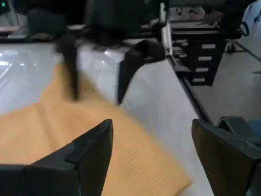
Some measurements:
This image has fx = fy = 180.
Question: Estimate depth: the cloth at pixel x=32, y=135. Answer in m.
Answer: I'd say 0.261m.

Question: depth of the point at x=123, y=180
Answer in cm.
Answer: It's roughly 20.0cm from the lens.

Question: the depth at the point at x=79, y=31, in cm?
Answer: 23.0cm, roughly.

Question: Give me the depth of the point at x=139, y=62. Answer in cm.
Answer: It's roughly 25.6cm from the lens.

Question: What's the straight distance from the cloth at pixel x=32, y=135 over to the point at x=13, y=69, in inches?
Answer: I'd say 10.1in.

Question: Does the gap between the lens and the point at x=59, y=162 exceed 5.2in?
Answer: No

